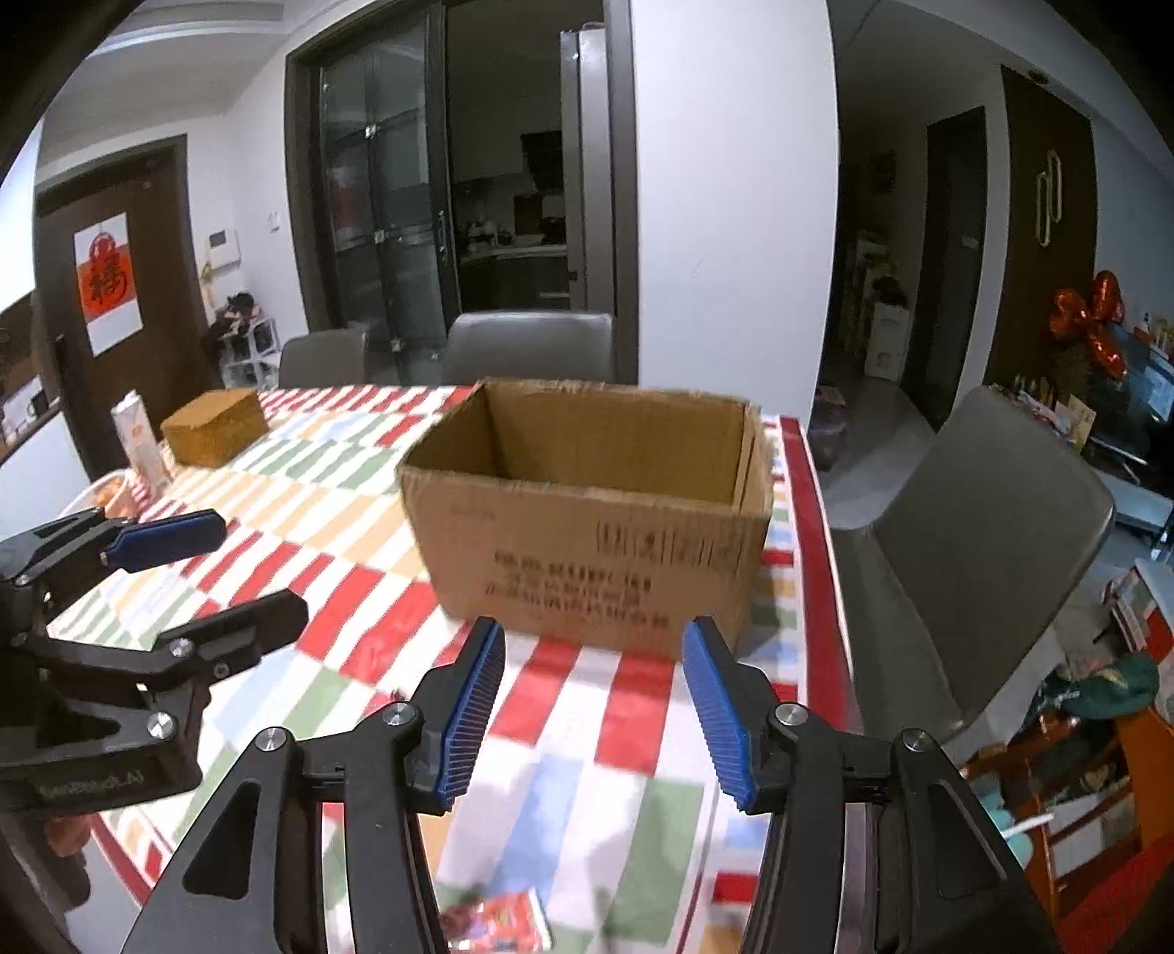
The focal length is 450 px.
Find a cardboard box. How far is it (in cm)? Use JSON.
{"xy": [593, 514], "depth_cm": 24.6}
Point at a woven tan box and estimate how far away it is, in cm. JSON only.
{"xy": [213, 425], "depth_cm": 58.7}
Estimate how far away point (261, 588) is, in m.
0.386
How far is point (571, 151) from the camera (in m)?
1.272
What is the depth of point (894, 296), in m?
2.632
